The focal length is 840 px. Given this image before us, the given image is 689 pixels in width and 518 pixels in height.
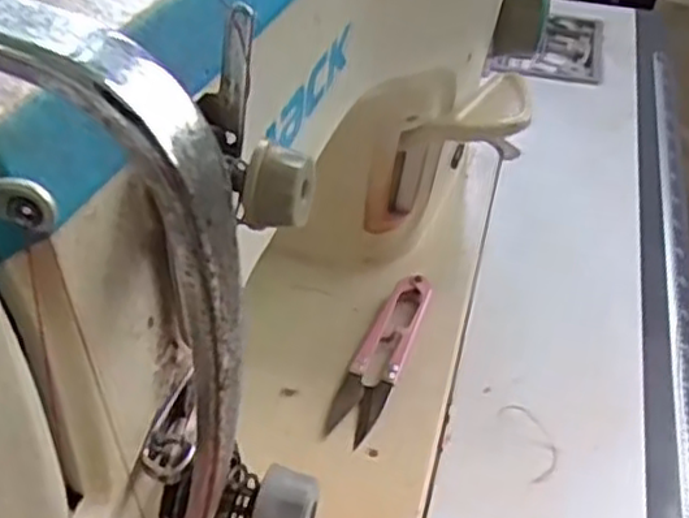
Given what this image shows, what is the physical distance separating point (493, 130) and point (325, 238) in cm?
10.5

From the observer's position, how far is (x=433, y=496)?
0.329 metres

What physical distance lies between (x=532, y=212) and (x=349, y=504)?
0.226 meters

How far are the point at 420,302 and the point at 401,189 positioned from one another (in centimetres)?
5.6

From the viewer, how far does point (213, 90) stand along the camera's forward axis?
148mm

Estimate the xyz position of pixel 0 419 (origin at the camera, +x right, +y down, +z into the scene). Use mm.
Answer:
(-48, 22, 116)

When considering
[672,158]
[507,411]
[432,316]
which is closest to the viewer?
[507,411]

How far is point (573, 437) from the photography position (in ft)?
1.153

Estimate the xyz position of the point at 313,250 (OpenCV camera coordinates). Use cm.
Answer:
(-1.6, -0.4, 42.8)

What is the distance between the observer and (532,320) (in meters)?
0.406

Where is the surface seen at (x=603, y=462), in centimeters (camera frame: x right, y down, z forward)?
(10.4, 8.2, 34.1)

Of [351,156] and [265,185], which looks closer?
[265,185]

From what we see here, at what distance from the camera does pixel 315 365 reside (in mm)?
377

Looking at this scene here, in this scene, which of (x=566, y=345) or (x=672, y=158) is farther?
(x=672, y=158)

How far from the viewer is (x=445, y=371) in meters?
0.376

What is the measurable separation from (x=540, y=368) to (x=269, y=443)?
0.421ft

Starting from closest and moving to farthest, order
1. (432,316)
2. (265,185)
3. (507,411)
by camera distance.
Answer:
(265,185) → (507,411) → (432,316)

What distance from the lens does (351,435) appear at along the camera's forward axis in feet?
1.142

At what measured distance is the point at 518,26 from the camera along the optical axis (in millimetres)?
422

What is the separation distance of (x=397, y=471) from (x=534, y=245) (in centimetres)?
17.4

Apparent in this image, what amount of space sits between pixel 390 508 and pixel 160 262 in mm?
203

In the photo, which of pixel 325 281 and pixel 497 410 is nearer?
pixel 497 410

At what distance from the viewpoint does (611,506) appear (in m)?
0.323
